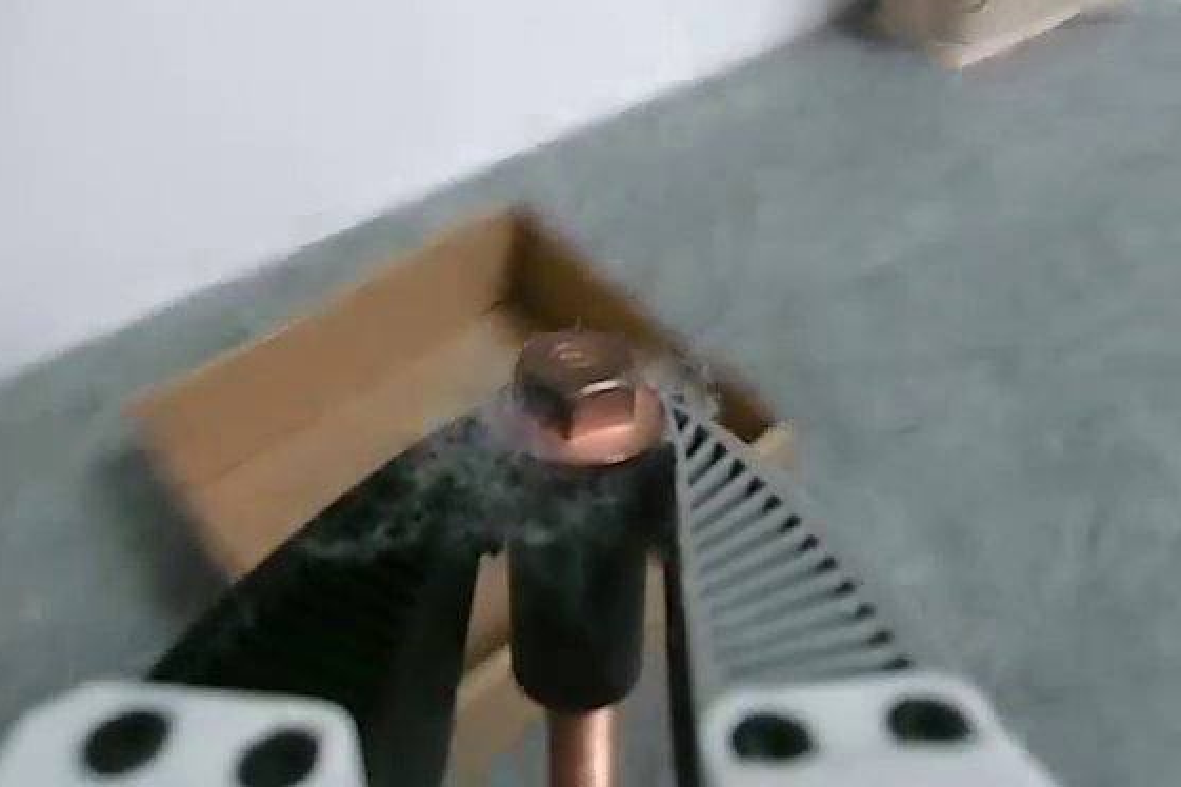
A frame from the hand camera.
will need to grip the copper-coloured bolt @ <596, 417>, how wide is it
Answer in centimetres.
Answer:
1.4 cm
Report the depth value at the copper-coloured bolt @ <596, 417>. Answer in centimetres.
Answer:
11.5 cm
